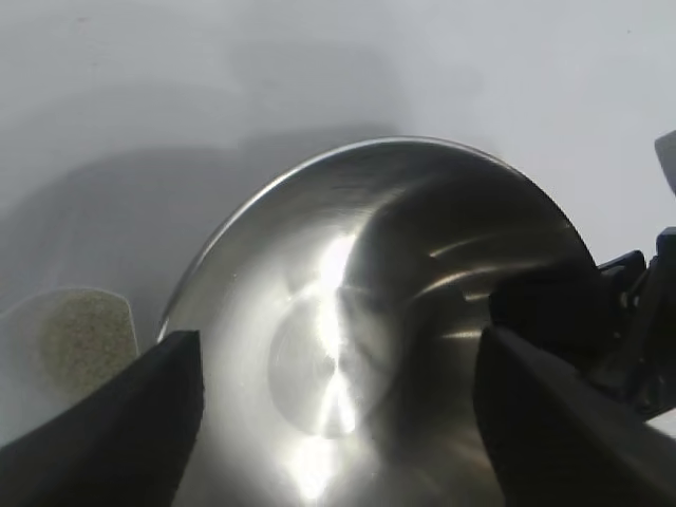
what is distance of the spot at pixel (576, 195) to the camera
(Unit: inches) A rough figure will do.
I'd estimate 15 in.
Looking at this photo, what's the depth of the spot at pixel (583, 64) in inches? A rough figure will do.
The camera is 15 in from the spot at pixel (583, 64).
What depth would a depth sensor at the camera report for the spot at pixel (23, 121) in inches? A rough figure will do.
Around 11 in.
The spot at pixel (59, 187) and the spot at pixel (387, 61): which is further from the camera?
The spot at pixel (387, 61), I'd say.
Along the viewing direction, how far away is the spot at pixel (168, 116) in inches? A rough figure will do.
It's roughly 12 in from the lens.
